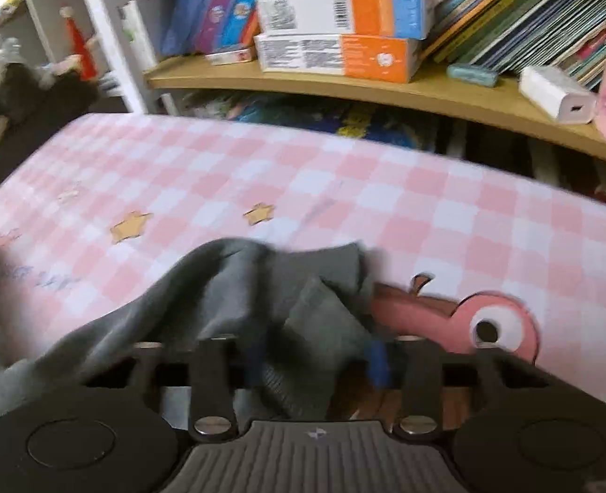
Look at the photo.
The camera is separated from pixel (244, 79) by 12.5 inches.
The camera is separated from pixel (519, 67) by 8.9 inches.
The camera is separated from pixel (72, 164) by 14.3 inches.
The camera is separated from pixel (87, 417) by 2.1 inches.
The camera is separated from pixel (512, 323) by 6.0 inches.
The camera is separated from pixel (300, 371) by 5.3 inches.
The z-distance from the camera to pixel (536, 308) is 6.0 inches.
Taking depth into account, pixel (244, 79) and pixel (536, 308) are 12.4 inches apart.
